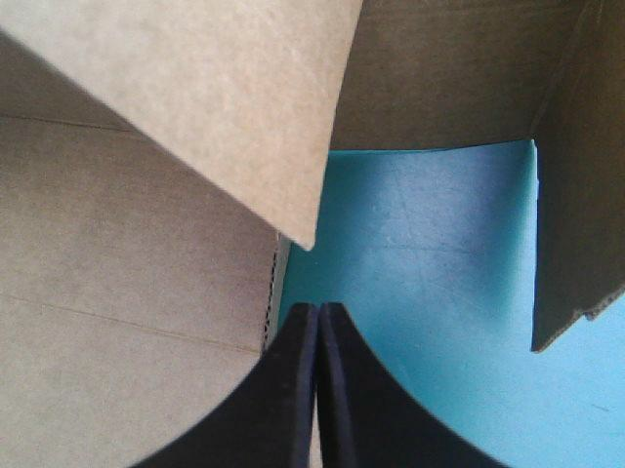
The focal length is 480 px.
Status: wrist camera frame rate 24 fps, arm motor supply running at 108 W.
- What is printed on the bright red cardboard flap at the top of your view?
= The flap at the top is plain brown, not red, and I see no printing on it.
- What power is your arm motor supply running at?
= 108 W
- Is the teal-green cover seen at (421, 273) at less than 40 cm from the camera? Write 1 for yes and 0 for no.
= 1
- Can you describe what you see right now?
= I see brown cardboard panels and flaps around a smooth blue-teal surface, with a dark pointed shape at the bottom edge that is probably part of my gripper.
